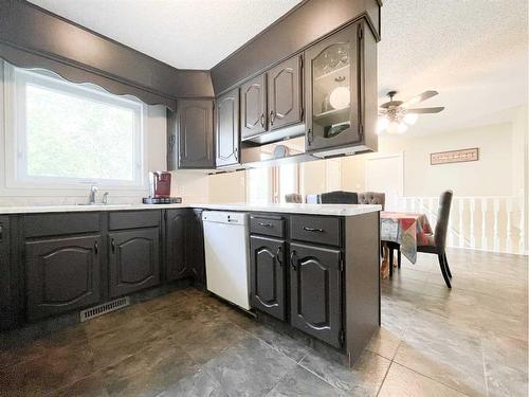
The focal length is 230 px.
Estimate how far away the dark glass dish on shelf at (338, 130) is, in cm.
172.9
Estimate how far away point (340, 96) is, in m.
1.682
